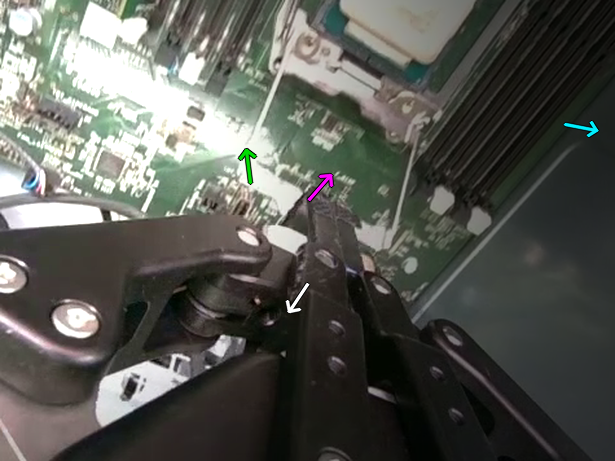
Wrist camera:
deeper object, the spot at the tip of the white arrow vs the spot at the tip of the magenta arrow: The spot at the tip of the magenta arrow.
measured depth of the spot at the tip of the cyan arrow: 0.211 m.
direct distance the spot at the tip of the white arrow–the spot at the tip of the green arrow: 0.134 m.
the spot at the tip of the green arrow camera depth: 0.222 m.
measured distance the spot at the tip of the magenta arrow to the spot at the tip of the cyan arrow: 0.108 m.
